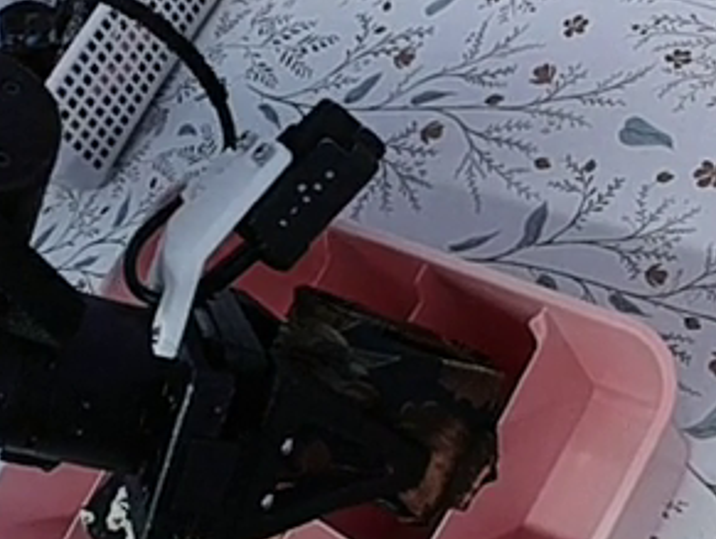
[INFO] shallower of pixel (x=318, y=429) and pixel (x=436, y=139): pixel (x=318, y=429)
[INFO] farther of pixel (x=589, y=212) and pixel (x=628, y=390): pixel (x=589, y=212)
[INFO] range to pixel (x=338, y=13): 60.3 cm
